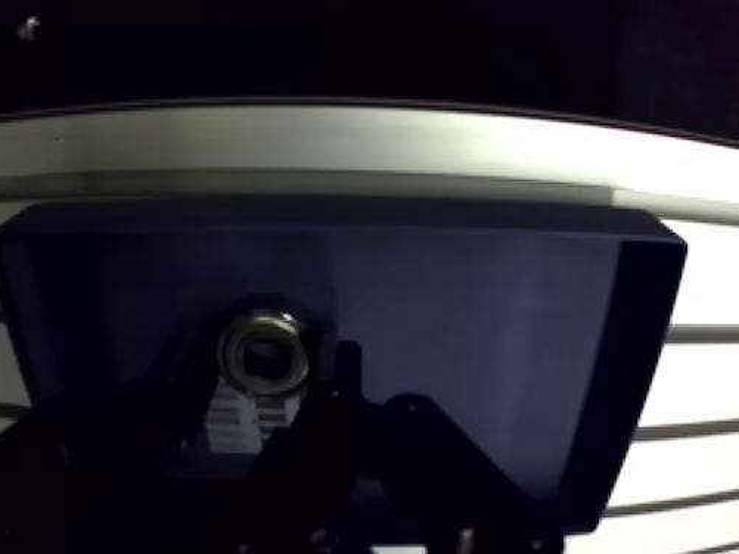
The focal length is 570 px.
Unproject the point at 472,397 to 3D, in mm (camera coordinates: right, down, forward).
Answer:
(37, 43, 196)

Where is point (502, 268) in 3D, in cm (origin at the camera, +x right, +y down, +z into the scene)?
(4.2, -0.3, 17.6)

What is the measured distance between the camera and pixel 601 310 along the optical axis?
182 mm

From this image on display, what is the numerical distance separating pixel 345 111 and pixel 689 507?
0.830 feet

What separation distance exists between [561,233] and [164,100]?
123mm

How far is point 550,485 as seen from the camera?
21.7cm

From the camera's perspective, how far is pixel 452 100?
0.163 metres

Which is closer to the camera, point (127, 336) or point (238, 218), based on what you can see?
point (238, 218)

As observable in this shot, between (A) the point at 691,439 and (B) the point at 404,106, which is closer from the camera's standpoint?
(B) the point at 404,106

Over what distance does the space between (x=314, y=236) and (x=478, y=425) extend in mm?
93

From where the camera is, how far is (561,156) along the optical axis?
168 mm

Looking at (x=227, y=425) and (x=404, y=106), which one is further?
(x=227, y=425)

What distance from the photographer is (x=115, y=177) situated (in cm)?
17.0

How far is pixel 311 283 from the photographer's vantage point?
6.95 inches

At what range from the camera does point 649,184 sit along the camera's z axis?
0.172 metres

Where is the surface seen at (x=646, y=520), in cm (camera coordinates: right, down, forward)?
(14.1, 12.2, 24.1)

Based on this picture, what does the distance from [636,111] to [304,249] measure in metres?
0.116

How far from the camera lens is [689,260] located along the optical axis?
18.2 centimetres

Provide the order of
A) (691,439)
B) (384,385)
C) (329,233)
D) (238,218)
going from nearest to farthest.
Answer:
(238,218), (329,233), (384,385), (691,439)

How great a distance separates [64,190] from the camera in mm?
172

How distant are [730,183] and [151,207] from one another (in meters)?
0.193

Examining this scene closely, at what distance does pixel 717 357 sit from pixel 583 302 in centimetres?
7.8

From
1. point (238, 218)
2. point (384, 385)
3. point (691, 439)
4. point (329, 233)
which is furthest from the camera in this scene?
point (691, 439)
